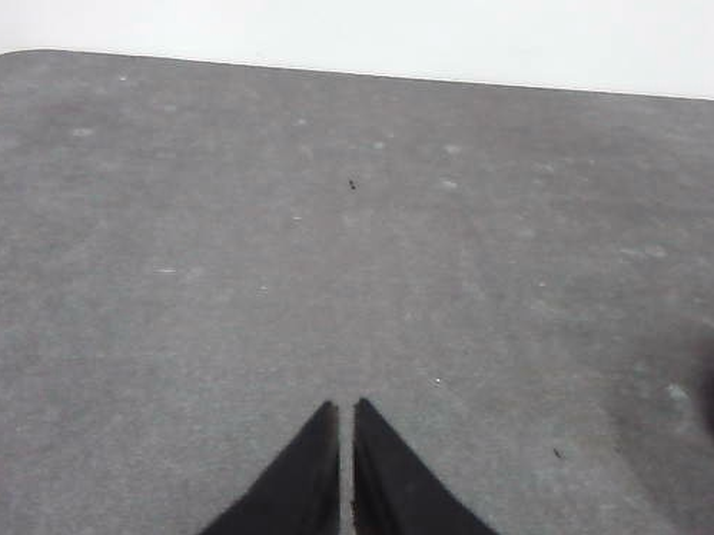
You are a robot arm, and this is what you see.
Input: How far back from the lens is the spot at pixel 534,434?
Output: 28.6 centimeters
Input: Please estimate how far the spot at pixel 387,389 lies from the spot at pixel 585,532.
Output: 9.9 centimeters
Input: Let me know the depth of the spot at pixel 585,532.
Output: 24.7 centimeters
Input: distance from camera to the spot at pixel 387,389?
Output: 30.0 centimeters
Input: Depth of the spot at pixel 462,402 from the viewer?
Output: 29.8 centimeters
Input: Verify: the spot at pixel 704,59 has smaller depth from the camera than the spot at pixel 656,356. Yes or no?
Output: no
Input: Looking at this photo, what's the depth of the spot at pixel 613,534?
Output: 24.8 centimeters
